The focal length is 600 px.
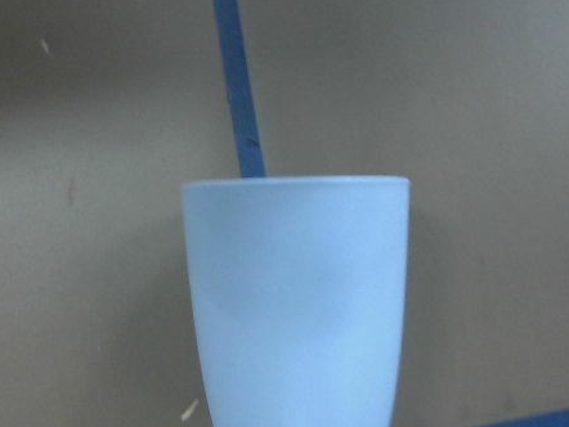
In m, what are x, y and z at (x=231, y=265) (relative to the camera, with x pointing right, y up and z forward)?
(-0.016, -0.016, 0.184)

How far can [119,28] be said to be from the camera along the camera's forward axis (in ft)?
0.82

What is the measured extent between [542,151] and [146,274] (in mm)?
176

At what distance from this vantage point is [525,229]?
25.2 cm

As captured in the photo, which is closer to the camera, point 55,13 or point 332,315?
point 332,315

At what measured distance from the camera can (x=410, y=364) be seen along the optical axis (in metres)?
0.24

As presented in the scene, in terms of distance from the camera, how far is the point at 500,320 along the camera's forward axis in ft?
0.81

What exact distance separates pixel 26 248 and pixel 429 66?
18.2 cm

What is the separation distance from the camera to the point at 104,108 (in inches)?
9.75

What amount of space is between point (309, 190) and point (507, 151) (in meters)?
0.12

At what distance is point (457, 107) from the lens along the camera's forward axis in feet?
0.83

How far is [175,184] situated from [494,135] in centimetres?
13.7

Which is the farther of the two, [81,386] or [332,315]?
[81,386]

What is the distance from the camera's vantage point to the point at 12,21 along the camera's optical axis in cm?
24.9

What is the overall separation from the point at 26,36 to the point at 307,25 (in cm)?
11.4

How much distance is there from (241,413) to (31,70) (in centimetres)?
16.1

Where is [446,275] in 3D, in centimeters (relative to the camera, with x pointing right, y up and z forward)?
(6.8, -2.6, 24.9)

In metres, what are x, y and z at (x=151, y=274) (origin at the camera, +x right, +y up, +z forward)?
(-0.054, -0.025, 0.244)

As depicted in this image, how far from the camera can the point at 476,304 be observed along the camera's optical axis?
24.9 cm

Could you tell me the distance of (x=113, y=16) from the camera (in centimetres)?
25.0

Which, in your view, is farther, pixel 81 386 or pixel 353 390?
pixel 81 386
